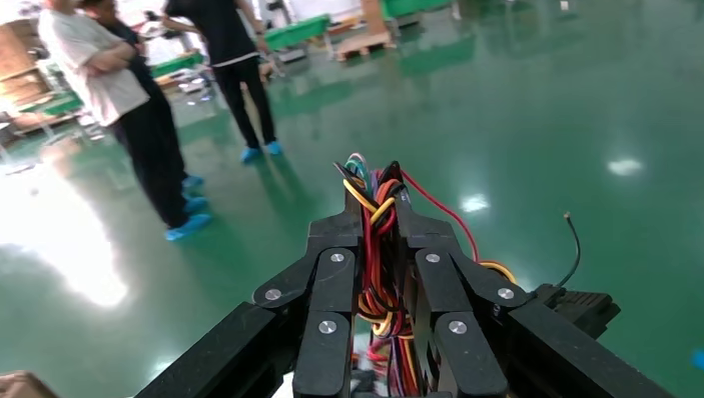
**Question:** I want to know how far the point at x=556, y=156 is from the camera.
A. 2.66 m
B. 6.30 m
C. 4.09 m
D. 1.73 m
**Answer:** A

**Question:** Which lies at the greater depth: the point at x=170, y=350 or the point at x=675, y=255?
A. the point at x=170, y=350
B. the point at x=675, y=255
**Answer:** A

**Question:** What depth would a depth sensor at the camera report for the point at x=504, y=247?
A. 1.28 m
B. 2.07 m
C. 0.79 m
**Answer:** B

